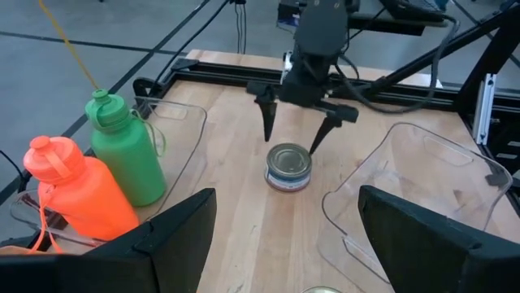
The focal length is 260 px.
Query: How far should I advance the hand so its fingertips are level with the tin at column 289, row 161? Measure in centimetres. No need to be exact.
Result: 32 cm.
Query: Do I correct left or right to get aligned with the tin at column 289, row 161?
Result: Right.
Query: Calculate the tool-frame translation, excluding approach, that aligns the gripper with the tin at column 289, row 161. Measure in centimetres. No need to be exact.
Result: 4 cm right and 12 cm down.
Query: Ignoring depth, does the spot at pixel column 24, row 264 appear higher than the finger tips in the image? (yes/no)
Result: No.
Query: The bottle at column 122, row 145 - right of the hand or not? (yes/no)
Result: No.
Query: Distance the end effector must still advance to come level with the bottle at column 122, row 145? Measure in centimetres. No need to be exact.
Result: 22 cm.
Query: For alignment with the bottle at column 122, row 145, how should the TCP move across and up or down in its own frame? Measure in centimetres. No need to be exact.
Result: 19 cm left and 5 cm down.
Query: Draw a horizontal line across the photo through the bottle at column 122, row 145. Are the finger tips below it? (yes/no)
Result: Yes.
